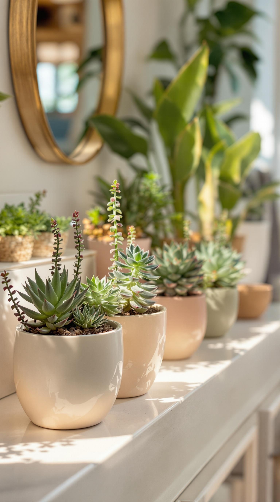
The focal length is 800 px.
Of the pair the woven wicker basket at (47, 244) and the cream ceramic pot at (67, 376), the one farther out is the woven wicker basket.
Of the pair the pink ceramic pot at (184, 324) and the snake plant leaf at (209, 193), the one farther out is the snake plant leaf.
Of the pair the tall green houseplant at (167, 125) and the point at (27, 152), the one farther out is the tall green houseplant at (167, 125).
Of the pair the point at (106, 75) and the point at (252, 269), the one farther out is the point at (252, 269).
